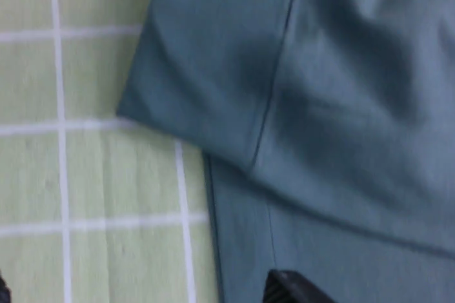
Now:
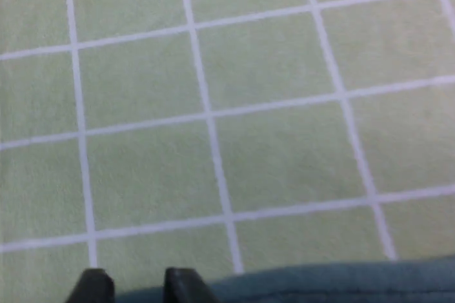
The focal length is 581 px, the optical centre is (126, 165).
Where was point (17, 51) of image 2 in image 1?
out of view
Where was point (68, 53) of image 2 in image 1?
out of view
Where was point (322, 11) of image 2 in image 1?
out of view
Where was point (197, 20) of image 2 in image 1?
out of view
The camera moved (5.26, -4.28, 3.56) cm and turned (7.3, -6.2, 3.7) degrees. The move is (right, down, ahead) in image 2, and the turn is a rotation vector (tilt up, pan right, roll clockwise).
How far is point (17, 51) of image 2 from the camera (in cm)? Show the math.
Match in image 1: out of view, so can't triangulate
Depth by eye ≈ 24.0 cm
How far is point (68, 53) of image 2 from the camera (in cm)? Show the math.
Match in image 1: out of view, so can't triangulate
Depth by eye ≈ 23.7 cm
